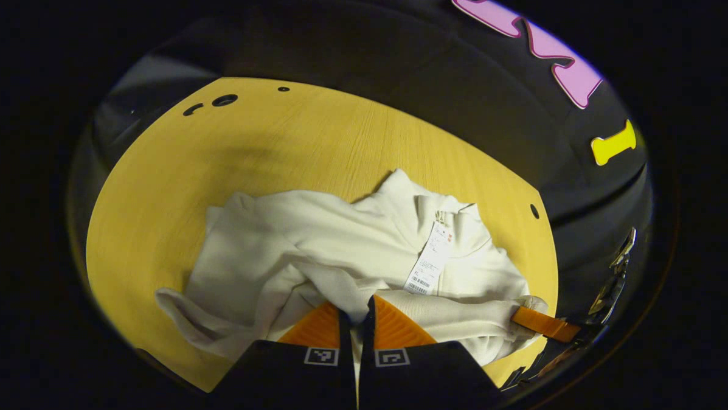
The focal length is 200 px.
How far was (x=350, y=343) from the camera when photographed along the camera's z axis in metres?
0.068

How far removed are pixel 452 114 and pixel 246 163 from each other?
45.0 centimetres

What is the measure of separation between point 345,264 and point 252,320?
0.376 ft

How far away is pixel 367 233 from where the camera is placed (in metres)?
0.224

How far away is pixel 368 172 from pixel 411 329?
250mm

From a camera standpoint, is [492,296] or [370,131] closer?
[492,296]

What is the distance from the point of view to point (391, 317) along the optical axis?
9.8 centimetres

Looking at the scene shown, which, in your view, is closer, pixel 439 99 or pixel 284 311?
pixel 284 311

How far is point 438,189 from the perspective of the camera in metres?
0.325

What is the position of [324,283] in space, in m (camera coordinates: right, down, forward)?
(-0.027, 0.061, 0.122)

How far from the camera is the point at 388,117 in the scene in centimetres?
40.1

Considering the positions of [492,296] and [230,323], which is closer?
[230,323]

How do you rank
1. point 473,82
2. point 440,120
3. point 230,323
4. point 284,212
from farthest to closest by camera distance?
point 440,120, point 473,82, point 284,212, point 230,323

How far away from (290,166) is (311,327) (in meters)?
0.234

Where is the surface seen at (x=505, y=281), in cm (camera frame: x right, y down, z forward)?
(24.7, 14.8, 24.7)

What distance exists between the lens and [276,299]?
0.125m

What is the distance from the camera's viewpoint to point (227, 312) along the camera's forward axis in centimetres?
11.2

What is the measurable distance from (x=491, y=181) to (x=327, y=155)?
39.5 centimetres

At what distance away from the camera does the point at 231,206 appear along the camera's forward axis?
168 mm

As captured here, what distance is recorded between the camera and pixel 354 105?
15.36 inches

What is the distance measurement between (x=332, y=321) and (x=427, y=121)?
0.509 m

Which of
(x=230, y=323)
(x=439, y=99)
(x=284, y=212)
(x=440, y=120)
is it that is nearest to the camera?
(x=230, y=323)

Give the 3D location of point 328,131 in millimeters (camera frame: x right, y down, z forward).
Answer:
(-62, -149, 320)
